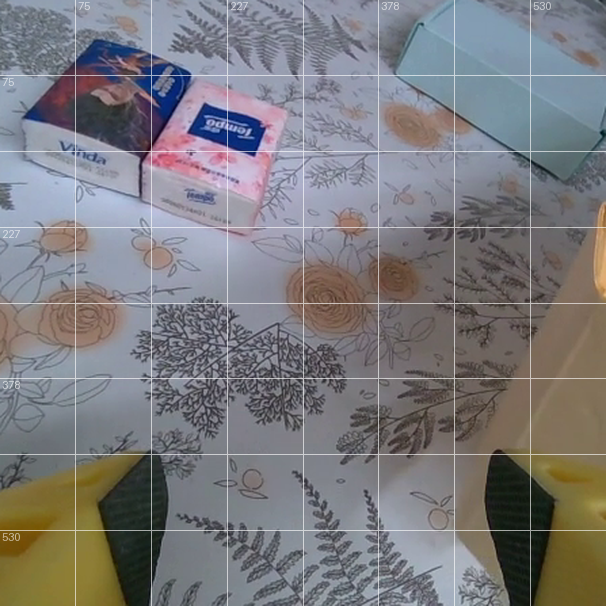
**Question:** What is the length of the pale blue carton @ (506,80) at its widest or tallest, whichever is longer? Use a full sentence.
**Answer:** The overall length of the pale blue carton @ (506,80) works out to 0.150 m.

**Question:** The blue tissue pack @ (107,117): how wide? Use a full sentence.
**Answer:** A gripper closing on the blue tissue pack @ (107,117) needs an opening of about 0.051 m.

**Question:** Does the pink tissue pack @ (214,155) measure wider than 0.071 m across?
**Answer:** no

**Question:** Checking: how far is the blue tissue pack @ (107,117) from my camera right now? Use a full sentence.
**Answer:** The estimated depth of the blue tissue pack @ (107,117) from the camera is 0.230 m.

